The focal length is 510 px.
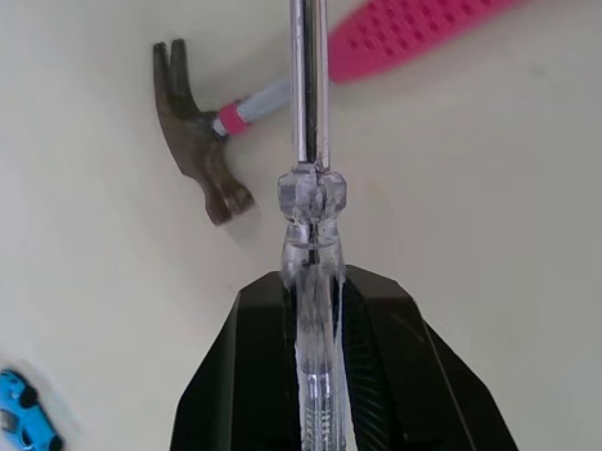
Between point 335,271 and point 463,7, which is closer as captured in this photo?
point 335,271

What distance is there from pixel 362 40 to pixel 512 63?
0.044m

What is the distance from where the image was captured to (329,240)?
0.093 metres

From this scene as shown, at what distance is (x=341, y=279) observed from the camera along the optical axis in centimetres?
9.4

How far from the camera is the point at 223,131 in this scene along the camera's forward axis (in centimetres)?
20.2

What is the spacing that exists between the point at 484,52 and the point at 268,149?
85mm

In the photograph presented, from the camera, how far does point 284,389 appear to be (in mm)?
63

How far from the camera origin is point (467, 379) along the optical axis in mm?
66

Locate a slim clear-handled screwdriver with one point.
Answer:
(305, 203)

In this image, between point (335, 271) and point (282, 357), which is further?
point (335, 271)

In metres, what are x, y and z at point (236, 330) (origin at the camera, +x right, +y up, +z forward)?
(-0.009, -0.015, 0.073)

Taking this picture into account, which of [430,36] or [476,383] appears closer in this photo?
[476,383]

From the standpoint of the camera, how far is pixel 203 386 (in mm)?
66

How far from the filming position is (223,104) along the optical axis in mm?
199

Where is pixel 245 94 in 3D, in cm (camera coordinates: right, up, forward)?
(-2.1, 5.0, 19.2)

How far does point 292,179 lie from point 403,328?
34 mm

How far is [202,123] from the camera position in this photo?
20.1 centimetres
